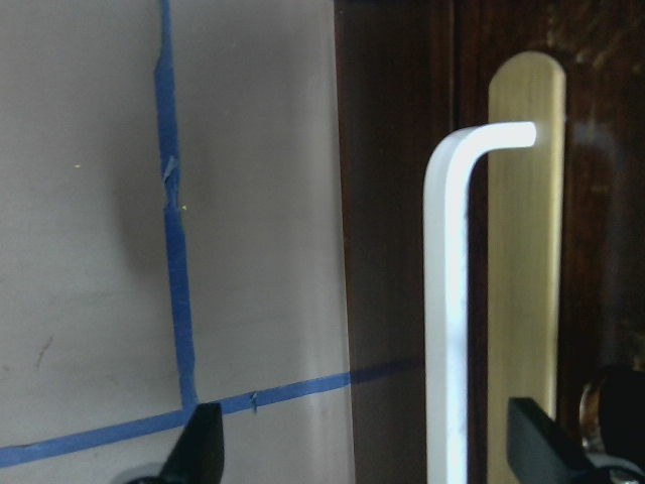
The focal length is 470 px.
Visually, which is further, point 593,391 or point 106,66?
point 106,66

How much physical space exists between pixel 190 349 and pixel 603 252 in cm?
21.8

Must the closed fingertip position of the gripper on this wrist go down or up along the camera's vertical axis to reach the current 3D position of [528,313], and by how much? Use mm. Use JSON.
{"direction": "up", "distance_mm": 35}

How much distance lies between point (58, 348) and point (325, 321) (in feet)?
0.497

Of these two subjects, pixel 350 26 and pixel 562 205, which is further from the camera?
pixel 350 26

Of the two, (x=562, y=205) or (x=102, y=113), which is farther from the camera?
(x=102, y=113)

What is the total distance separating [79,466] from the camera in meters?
0.258

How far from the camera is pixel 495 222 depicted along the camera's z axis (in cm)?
16.5

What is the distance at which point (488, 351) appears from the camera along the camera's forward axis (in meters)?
0.174

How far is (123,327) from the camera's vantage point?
258 mm

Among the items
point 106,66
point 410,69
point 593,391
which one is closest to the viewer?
point 593,391

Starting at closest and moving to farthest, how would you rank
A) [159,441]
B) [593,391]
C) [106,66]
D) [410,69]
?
[593,391]
[410,69]
[106,66]
[159,441]

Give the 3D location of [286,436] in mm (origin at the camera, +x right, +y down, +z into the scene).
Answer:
(-25, 124, 302)

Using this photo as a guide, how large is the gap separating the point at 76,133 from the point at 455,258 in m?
0.201

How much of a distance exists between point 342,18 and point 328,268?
148 mm

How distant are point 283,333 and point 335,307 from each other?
37mm

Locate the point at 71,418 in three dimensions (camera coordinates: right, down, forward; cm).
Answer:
(-13.8, 9.5, 25.3)

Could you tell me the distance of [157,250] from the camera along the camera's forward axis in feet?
0.851

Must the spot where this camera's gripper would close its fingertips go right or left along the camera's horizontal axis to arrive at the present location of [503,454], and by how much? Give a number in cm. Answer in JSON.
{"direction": "right", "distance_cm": 5.3}

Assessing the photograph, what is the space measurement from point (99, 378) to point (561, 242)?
239 mm

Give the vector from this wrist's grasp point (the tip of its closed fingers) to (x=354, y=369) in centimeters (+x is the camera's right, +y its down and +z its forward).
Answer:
(0.7, 2.5, 14.8)

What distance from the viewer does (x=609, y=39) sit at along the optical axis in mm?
127

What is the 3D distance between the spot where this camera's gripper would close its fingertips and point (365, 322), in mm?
123

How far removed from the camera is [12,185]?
0.230 meters

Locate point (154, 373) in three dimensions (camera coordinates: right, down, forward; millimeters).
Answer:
(-97, 74, 267)

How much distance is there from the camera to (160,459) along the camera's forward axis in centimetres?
27.4

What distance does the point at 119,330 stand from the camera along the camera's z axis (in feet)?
0.844
